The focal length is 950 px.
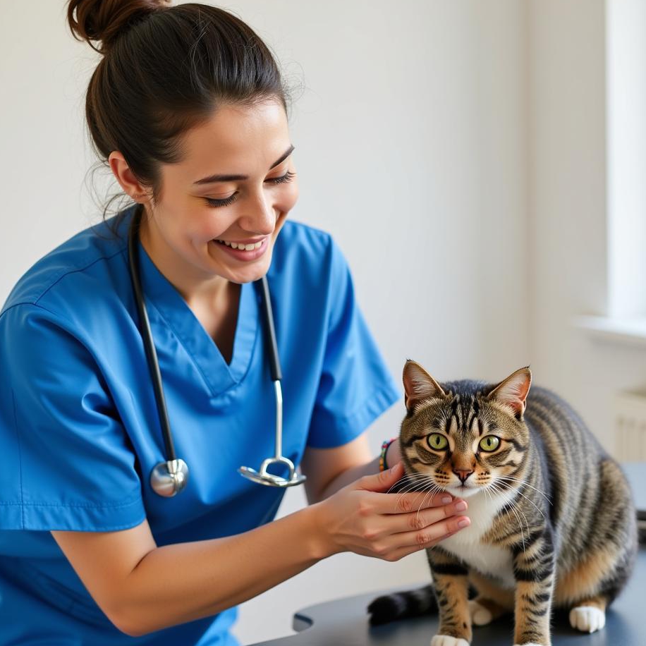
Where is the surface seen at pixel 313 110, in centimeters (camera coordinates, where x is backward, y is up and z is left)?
(-247, 56, 2)

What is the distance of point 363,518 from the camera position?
109cm

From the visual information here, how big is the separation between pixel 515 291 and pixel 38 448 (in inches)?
75.7

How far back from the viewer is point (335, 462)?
60.6 inches

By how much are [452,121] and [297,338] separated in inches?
55.6

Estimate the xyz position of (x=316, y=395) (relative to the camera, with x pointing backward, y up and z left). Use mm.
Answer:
(-1500, -114, 11)

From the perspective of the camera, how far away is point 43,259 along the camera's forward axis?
1327mm

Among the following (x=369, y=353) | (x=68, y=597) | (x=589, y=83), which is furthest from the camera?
(x=589, y=83)

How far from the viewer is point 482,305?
111 inches

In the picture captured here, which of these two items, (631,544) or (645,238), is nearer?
(631,544)

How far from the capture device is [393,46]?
8.41 ft

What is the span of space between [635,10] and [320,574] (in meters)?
1.74

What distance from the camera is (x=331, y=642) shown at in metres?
1.19

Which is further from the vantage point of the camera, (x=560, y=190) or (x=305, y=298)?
(x=560, y=190)

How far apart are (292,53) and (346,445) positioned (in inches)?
49.1

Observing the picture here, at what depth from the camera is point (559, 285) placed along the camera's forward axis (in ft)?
9.00

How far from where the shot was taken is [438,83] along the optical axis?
2.65 m

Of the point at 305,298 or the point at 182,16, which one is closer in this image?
the point at 182,16

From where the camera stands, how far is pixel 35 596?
51.8 inches

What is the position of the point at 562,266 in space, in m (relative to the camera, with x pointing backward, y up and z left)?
(-2.72, 0.16, -0.69)

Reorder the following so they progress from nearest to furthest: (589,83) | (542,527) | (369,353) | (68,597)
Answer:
(542,527), (68,597), (369,353), (589,83)

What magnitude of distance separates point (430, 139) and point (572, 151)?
0.39 metres

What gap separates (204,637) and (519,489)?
0.59m
